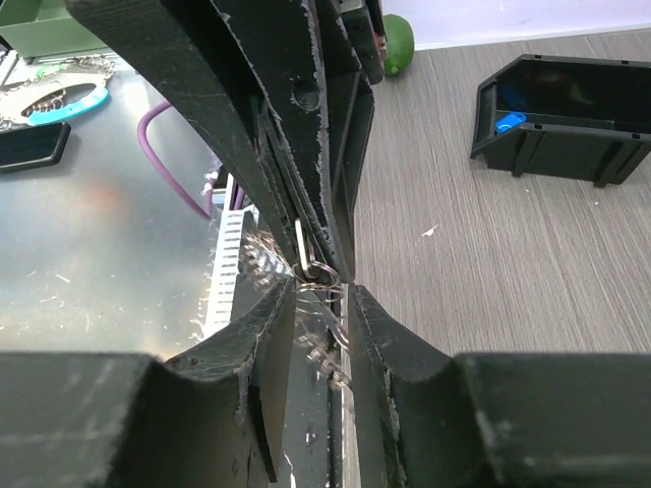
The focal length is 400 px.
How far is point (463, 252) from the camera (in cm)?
42.2
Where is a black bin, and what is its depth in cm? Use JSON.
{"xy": [586, 107], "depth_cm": 47.9}
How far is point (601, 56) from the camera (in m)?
0.547
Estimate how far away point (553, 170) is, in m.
0.447
